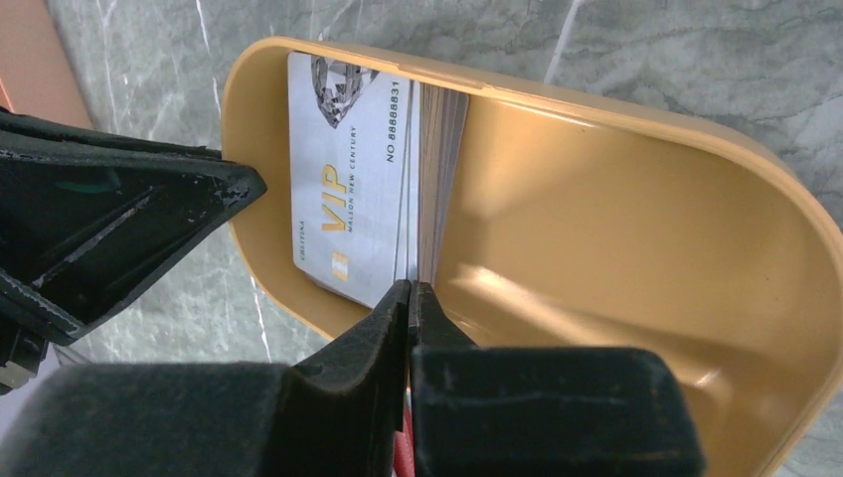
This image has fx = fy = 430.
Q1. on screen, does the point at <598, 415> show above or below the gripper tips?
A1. Below

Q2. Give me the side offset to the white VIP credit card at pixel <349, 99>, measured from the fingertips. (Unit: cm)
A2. Left: 2.0 cm

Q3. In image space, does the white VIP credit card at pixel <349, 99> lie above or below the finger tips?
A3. Above

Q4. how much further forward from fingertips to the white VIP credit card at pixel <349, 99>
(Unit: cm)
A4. Roughly 4.2 cm

